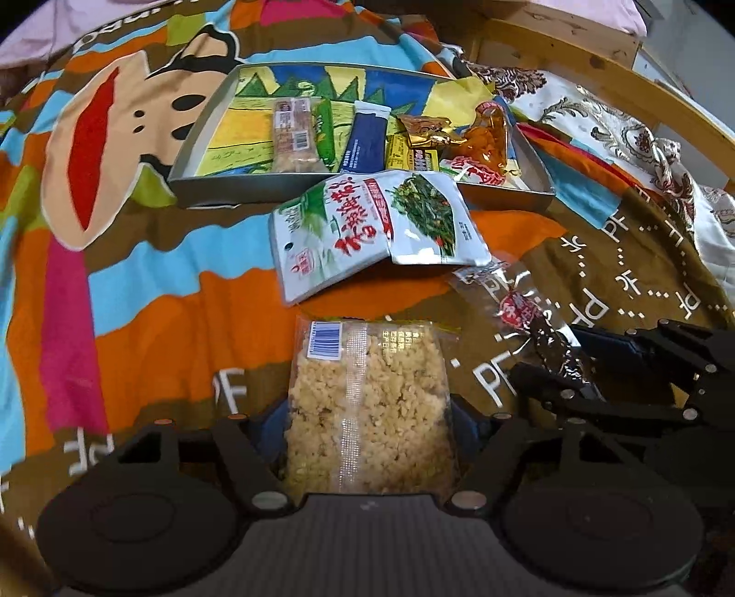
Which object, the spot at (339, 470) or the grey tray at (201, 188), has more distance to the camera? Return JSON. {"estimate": "grey tray at (201, 188)"}
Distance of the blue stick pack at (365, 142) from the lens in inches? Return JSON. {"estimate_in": 12.3}
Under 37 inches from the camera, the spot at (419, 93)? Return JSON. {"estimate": true}
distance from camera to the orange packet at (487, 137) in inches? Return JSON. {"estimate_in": 12.2}
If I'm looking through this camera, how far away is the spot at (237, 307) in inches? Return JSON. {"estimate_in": 7.6}
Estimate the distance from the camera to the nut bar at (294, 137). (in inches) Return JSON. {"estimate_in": 10.8}
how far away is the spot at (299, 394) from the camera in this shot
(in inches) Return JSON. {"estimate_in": 5.3}
